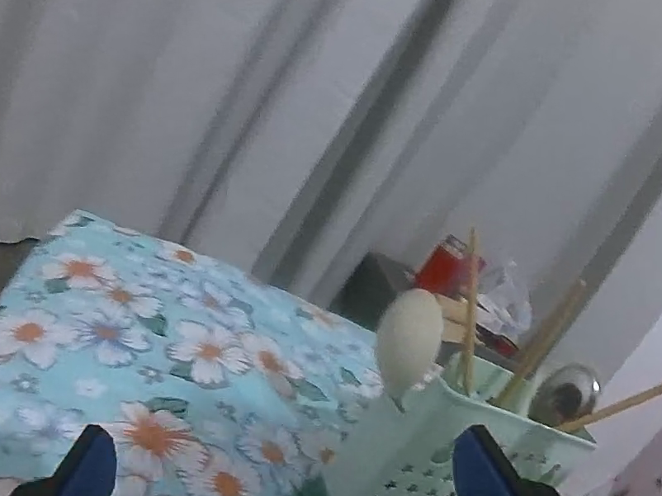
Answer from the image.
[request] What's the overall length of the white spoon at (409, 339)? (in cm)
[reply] 6.9
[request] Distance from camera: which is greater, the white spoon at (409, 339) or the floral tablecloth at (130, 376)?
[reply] floral tablecloth
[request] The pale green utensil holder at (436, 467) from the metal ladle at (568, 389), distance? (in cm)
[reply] 12.0
